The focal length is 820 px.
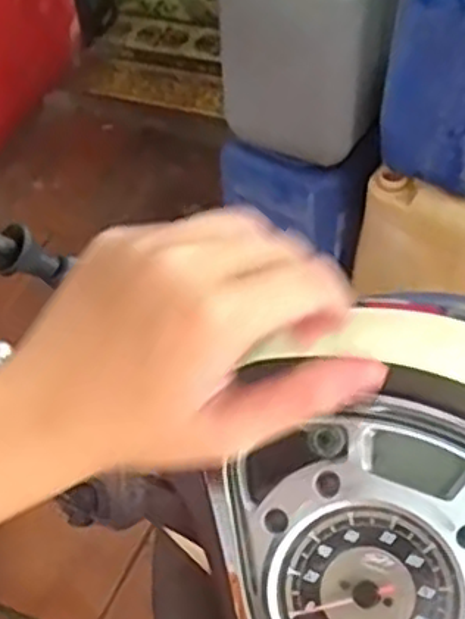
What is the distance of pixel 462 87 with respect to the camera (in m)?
1.36

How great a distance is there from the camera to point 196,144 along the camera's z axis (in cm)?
226.2

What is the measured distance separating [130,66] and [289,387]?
94.18 inches

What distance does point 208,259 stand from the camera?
0.29 metres

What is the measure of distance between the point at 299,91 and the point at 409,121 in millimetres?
214

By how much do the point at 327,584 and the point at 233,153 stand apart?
1361 millimetres

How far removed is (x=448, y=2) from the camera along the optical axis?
1299 millimetres

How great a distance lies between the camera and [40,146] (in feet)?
7.42

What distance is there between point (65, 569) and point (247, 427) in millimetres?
1494

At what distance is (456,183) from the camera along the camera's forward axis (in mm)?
1515

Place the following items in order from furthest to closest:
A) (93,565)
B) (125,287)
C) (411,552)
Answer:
(93,565), (411,552), (125,287)

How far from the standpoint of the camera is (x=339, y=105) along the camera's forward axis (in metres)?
1.54

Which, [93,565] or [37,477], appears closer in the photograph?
[37,477]

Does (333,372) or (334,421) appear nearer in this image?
(333,372)

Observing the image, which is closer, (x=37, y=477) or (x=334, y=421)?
(x=37, y=477)

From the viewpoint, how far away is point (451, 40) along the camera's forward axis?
1318mm

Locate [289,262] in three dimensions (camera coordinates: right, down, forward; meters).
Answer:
(0.020, -0.016, 0.301)

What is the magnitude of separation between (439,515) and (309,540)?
65mm

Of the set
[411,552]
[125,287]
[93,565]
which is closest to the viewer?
[125,287]

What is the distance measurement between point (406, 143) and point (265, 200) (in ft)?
0.97

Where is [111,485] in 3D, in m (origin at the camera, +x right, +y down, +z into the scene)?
(-0.066, 0.096, 0.434)

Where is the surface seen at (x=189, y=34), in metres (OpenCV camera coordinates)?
(-0.137, -0.831, 2.711)

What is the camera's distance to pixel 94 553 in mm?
1619
